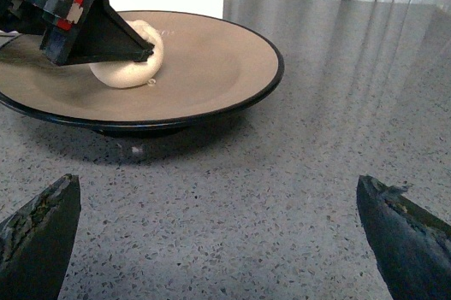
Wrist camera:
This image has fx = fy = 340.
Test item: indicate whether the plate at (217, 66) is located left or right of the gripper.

Easy: right.

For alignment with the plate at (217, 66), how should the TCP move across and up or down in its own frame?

Move 2.1 cm to the right and 4.8 cm down.

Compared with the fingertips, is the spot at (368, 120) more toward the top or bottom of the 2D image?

The spot at (368, 120) is nearer the top of the 2D image than the fingertips.

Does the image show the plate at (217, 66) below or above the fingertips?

In the image, the plate at (217, 66) is above the fingertips.

